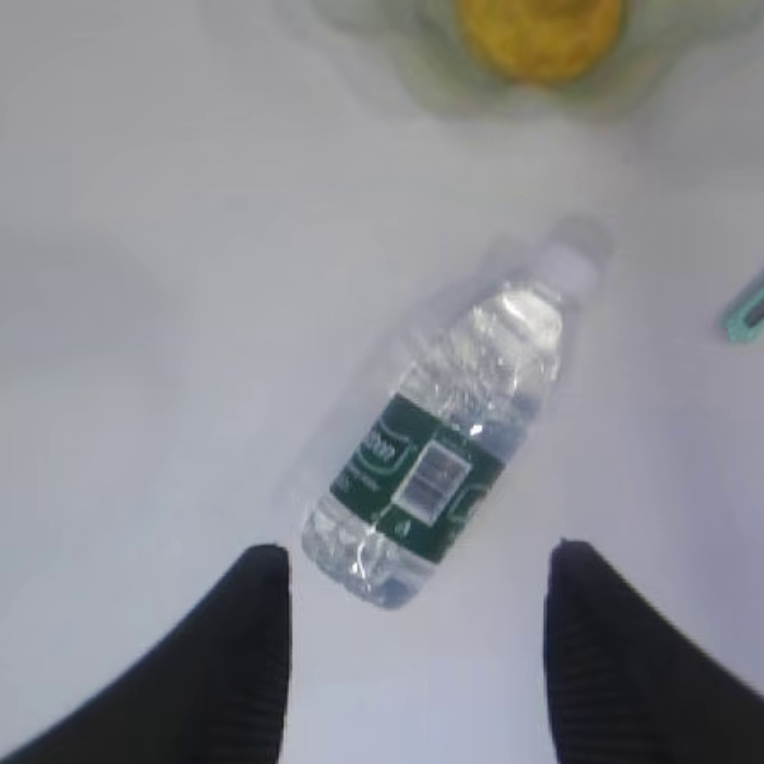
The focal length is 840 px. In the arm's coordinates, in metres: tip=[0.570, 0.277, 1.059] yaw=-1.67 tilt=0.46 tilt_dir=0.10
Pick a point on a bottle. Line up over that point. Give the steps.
Bottle: pixel (462, 411)
Going straight down, the gripper lands at: (462, 503)
Offset right in the image ≈ 0.000 m
Offset up in the image ≈ 0.038 m
Image right, in the arm's axes = (cos(yaw), sin(yaw)) = (cos(-1.67), sin(-1.67)) = (-0.099, -0.995)
Image up, in the arm's axes = (-sin(yaw), cos(yaw)) = (0.995, -0.099)
Move = offset right × image right + offset up × image up = 0.000 × (-0.099, -0.995) + 0.038 × (0.995, -0.099) = (0.038, -0.004) m
New position = tip + move = (0.570, 0.277) + (0.038, -0.004) = (0.608, 0.273) m
Distance to move = √(0.038² + (-0.004)²) = 0.038 m
Lined up already (within 0.02 m)? 0.038 ≥ 0.02, so no
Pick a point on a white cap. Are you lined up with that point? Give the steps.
White cap: pixel (564, 269)
Going straight down, the gripper lands at: (462, 503)
Offset right in the image ≈ 0.044 m
Offset up in the image ≈ 0.101 m
Image right, in the arm's axes = (cos(yaw), sin(yaw)) = (cos(-1.67), sin(-1.67)) = (-0.099, -0.995)
Image up, in the arm's axes = (-sin(yaw), cos(yaw)) = (0.995, -0.099)
Move = offset right × image right + offset up × image up = 0.044 × (-0.099, -0.995) + 0.101 × (0.995, -0.099) = (0.096, -0.054) m
New position = tip + move = (0.570, 0.277) + (0.096, -0.054) = (0.666, 0.223) m
Distance to move = √(0.096² + (-0.054)²) = 0.110 m
Lined up (within 0.02 m)? 0.110 ≥ 0.02, so no
